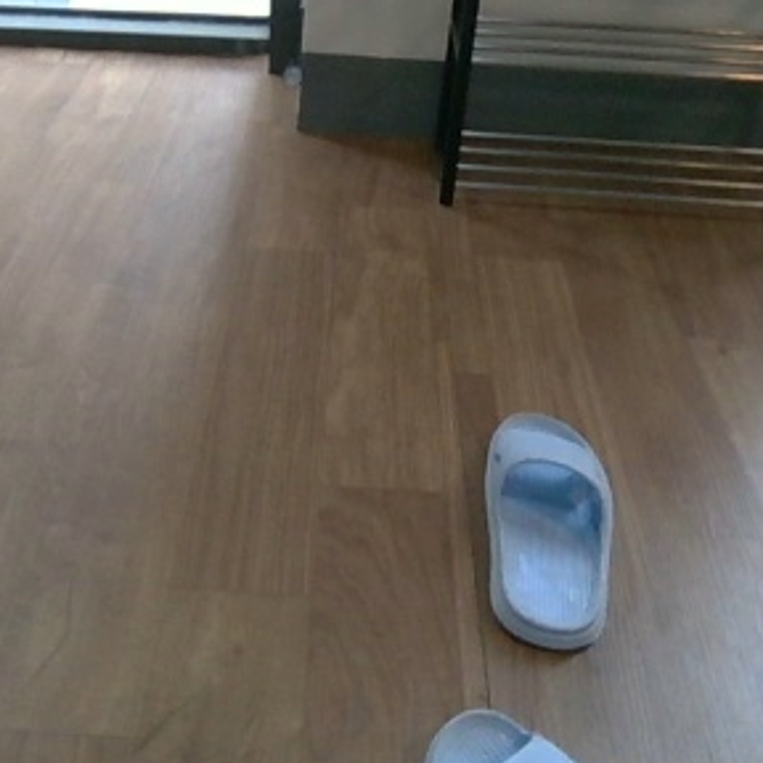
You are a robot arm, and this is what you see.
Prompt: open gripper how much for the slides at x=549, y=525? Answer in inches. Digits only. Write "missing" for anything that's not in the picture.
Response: 3

